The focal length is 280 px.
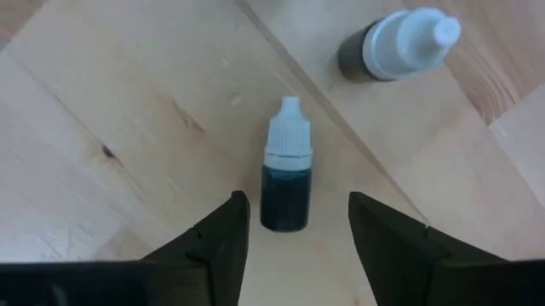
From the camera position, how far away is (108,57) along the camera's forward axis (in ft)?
0.329

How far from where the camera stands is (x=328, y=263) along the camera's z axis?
12.5 cm

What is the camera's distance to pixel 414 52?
0.065 m

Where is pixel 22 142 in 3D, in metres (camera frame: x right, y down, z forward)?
(-0.097, -0.005, 0.105)

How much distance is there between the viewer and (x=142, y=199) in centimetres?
11.3

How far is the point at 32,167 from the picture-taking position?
108 mm

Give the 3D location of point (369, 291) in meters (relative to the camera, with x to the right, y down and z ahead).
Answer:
(0.046, 0.065, 0.130)

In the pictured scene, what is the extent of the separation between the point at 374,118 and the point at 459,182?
0.163 ft

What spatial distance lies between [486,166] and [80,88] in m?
0.168

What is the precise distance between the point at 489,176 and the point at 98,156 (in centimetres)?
16.5

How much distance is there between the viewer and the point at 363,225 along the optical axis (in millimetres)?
92

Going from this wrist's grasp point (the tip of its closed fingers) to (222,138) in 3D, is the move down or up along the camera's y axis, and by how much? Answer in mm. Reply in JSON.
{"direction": "up", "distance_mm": 25}

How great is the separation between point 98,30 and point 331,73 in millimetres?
87

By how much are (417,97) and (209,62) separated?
0.083m

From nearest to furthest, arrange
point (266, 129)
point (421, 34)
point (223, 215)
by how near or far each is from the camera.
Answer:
point (421, 34), point (223, 215), point (266, 129)

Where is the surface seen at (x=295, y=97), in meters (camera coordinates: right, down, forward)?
(0.009, -0.022, 0.105)

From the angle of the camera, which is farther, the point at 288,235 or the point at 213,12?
the point at 288,235

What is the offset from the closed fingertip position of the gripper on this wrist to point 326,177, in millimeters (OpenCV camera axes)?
(12, -9, 6)

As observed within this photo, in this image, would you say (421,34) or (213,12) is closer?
(421,34)

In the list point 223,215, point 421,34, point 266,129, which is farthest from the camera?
point 266,129

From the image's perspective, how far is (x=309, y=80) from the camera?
106mm

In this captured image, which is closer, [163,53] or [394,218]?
[394,218]

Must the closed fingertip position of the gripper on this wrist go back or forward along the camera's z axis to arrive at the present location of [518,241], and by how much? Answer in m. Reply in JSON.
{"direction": "forward", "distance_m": 0.019}

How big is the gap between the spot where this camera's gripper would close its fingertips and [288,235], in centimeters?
2.1

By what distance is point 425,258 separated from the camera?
0.061 meters

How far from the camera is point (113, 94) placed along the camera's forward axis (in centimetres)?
10.3
